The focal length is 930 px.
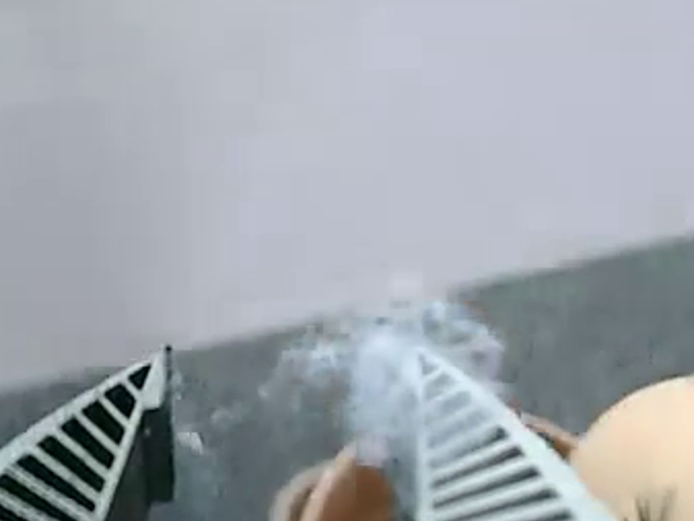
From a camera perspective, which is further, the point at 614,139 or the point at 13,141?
the point at 614,139

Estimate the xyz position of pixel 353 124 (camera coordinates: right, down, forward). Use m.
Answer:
(0.002, -0.054, 0.374)

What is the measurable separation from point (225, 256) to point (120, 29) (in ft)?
0.404

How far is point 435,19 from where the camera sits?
35.0 cm

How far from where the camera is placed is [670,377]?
433 millimetres

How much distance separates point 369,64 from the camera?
35.5cm

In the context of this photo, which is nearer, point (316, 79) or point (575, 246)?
point (316, 79)

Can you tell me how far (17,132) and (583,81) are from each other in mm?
229

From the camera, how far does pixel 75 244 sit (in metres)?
0.371

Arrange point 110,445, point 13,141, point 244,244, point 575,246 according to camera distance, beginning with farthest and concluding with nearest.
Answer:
1. point 575,246
2. point 244,244
3. point 13,141
4. point 110,445

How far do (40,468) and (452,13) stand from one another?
28.1 cm

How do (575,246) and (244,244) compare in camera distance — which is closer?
(244,244)

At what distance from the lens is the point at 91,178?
350 mm

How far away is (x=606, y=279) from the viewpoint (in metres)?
0.470

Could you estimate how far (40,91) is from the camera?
317mm

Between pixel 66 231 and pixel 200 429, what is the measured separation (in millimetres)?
106

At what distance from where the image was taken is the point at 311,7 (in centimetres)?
32.8

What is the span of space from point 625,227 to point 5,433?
0.308m

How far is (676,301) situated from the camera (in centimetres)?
46.2

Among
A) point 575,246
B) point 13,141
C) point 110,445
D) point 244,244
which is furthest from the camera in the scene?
point 575,246

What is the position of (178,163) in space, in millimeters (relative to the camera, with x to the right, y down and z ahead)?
(-66, -38, 359)

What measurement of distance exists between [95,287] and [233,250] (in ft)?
0.203

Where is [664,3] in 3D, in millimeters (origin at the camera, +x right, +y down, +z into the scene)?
(122, -101, 381)
